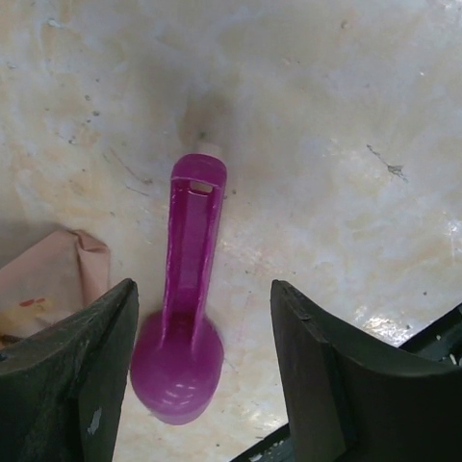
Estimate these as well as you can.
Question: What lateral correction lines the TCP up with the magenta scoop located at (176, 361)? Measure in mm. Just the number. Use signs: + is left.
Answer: 19

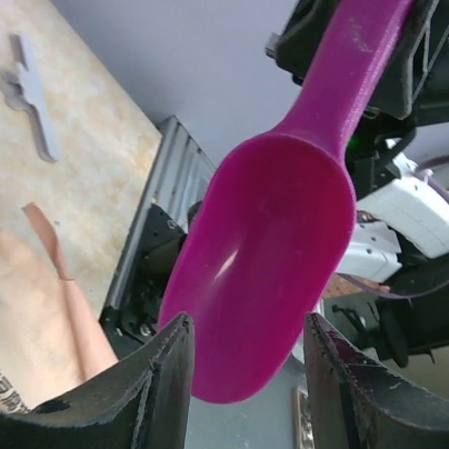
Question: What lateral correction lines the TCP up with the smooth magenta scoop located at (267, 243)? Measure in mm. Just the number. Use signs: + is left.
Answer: -6

